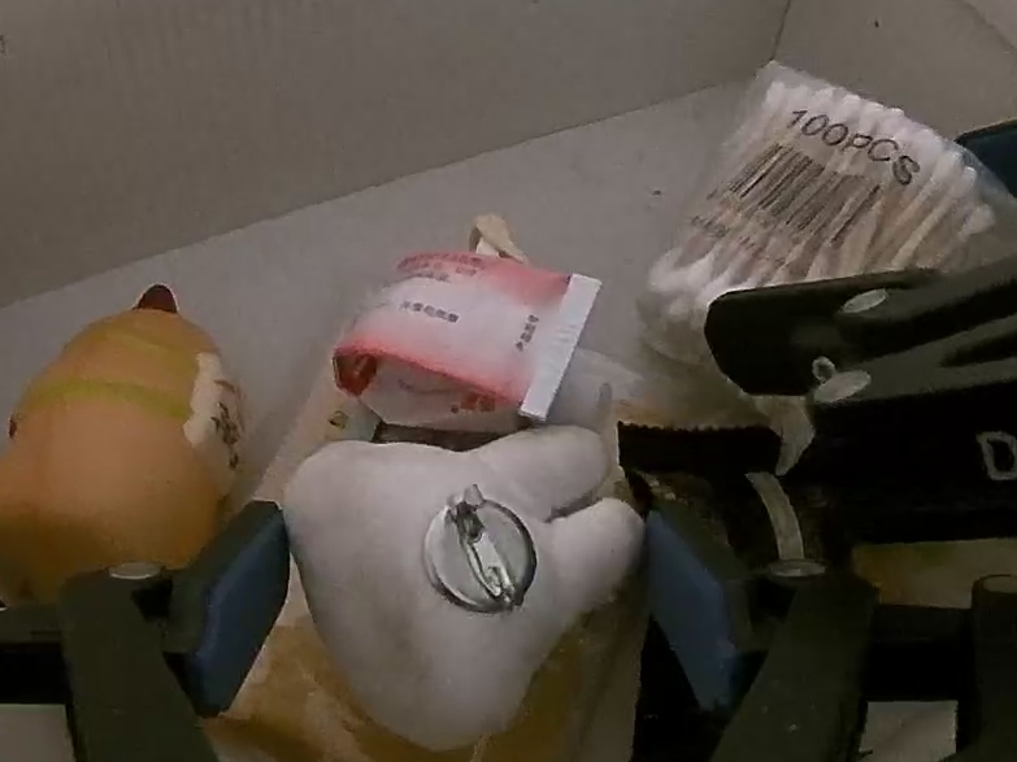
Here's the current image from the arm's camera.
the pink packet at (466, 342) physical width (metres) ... 0.04
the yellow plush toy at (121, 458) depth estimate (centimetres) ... 17
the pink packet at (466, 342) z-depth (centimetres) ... 17
